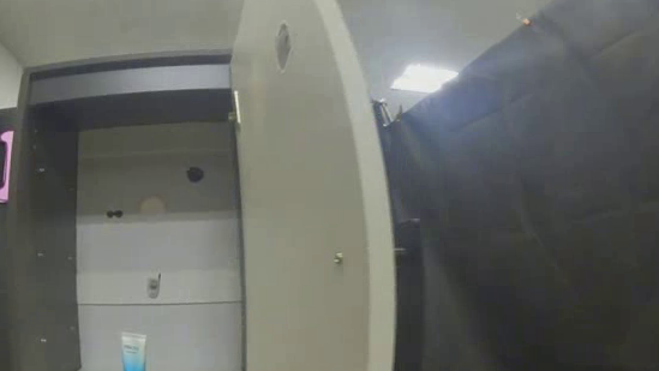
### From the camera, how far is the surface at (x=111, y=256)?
approximately 281 mm

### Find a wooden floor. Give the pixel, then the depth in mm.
not in the image

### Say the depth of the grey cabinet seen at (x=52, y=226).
approximately 225 mm

